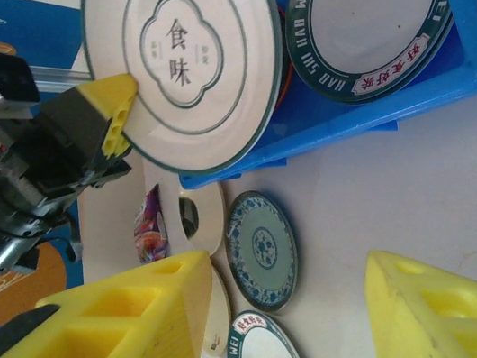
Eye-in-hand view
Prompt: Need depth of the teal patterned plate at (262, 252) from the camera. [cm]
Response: Close to 46.2 cm.

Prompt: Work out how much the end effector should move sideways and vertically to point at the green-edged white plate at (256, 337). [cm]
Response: Slide 4.1 cm to the left and 37.4 cm down.

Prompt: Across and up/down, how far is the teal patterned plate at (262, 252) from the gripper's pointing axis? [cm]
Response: To center the teal patterned plate at (262, 252) on the tool axis, the gripper moves 3.2 cm to the left and 26.4 cm down.

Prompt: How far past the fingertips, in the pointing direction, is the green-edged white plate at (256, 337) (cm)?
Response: That'd be 23.3 cm.

